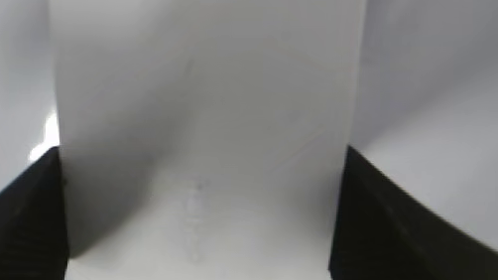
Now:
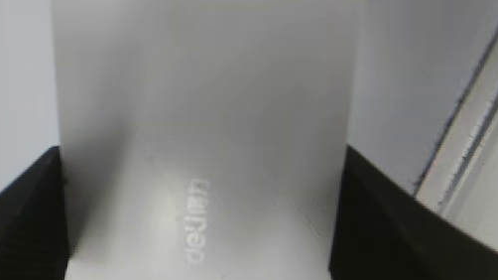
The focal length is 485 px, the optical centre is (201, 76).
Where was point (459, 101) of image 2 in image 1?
out of view
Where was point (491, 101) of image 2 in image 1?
out of view
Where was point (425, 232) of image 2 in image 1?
on the gripper
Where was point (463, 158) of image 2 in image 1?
out of view
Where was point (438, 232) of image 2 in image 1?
on the gripper
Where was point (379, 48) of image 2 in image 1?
out of view
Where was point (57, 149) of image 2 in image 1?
on the gripper
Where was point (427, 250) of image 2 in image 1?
on the gripper
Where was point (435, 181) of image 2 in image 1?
out of view
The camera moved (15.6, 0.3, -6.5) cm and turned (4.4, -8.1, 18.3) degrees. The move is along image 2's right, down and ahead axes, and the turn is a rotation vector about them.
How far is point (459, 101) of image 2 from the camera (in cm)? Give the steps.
Same point in image 1: out of view, so can't triangulate
Estimated depth ≈ 18.6 cm
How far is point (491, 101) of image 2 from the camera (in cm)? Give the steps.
Same point in image 1: out of view, so can't triangulate
Estimated depth ≈ 18.8 cm
